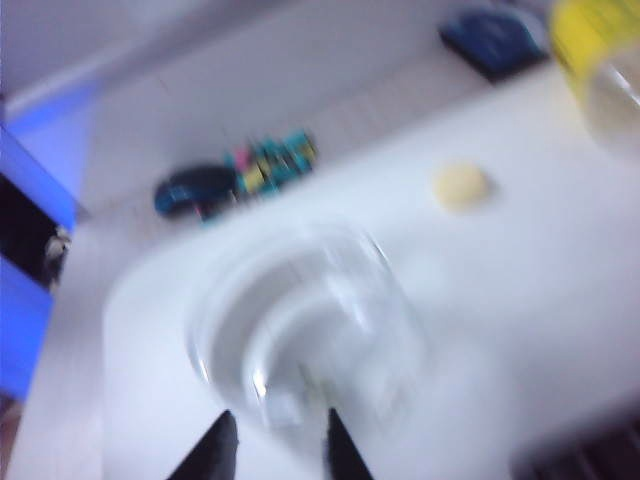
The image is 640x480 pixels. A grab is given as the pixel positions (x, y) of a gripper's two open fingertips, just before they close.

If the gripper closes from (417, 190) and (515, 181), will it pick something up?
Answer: Yes

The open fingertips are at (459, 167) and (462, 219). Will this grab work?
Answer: Yes

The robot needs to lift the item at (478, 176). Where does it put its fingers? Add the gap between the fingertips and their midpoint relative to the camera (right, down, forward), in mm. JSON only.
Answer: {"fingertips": [[421, 201], [507, 181]], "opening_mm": 54, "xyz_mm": [89, -30, 296]}

